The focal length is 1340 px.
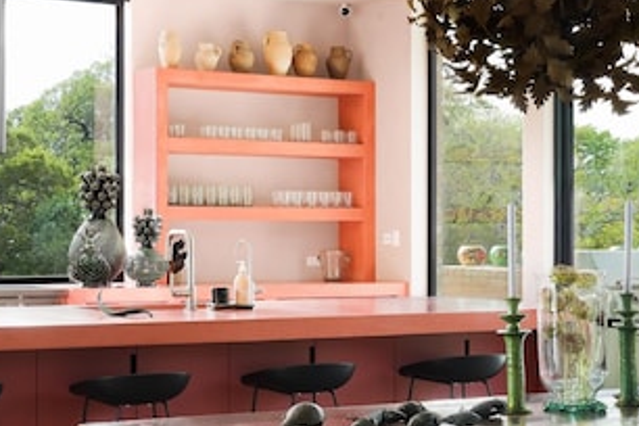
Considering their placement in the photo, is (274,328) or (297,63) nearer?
(274,328)

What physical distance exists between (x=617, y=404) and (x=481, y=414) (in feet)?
1.67

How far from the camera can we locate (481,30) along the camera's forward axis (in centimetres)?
307

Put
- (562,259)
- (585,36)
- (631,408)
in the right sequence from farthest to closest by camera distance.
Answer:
(562,259) > (631,408) > (585,36)

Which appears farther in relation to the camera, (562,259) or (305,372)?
(562,259)

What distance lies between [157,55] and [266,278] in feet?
6.01

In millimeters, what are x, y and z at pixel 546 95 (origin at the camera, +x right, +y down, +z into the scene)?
(507, -265, 3051)

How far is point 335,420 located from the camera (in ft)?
11.8

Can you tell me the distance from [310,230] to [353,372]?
4.34 meters

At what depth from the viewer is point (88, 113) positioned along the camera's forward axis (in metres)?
9.28

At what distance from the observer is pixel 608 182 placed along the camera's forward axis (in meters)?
8.14

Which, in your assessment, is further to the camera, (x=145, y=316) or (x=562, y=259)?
(x=562, y=259)

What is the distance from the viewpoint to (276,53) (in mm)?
9647

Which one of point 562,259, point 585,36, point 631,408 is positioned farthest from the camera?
point 562,259

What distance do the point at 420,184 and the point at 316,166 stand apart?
2.97ft

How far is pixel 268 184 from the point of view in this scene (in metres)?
9.91

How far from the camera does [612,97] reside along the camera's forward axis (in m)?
3.06

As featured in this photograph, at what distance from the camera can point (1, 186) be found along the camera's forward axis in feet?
29.2

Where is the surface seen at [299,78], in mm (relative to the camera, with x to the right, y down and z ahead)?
(-145, -975, 9726)

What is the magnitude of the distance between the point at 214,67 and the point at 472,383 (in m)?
4.08

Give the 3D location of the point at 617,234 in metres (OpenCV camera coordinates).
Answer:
(1.77, 0.13, 8.11)

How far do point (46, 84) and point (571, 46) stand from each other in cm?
656

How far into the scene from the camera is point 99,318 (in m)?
5.38
